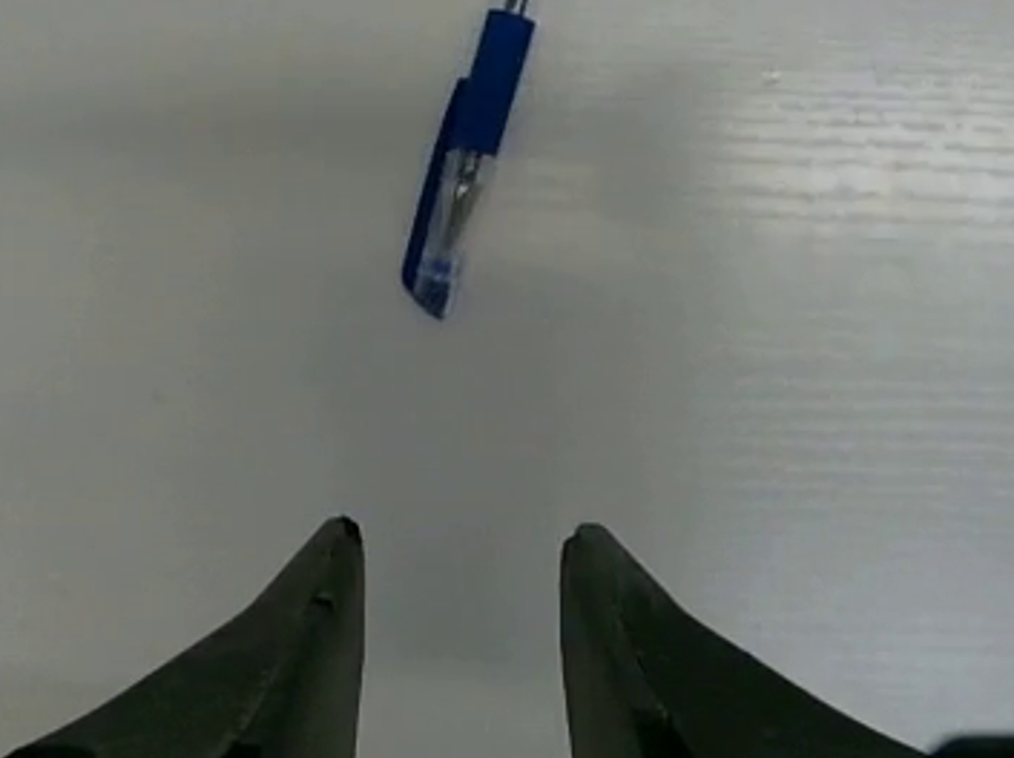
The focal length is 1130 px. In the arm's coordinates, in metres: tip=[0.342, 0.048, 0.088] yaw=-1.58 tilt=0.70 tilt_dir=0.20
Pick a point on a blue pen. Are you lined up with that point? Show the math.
Blue pen: pixel (478, 107)
Spot straight below the gripper: (547, 395)
Gap right in the image ≈ -0.015 m
Gap up in the image ≈ 0.062 m
Image right, in the arm's axes = (cos(yaw), sin(yaw)) = (cos(-1.58), sin(-1.58)) = (-0.009, -1.000)
Image up, in the arm's axes = (-sin(yaw), cos(yaw)) = (1.000, -0.009)
Move = gap right · image right + gap up · image up = -0.015 · (-0.009, -1.000) + 0.062 · (1.000, -0.009) = (0.062, 0.014) m
Target = tip + move = (0.342, 0.048) + (0.062, 0.014) = (0.404, 0.062) m
Length of the move = √(0.062² + 0.014²) = 0.064 m
Lined up (within 0.02 m)? 0.064 ≥ 0.02, so no
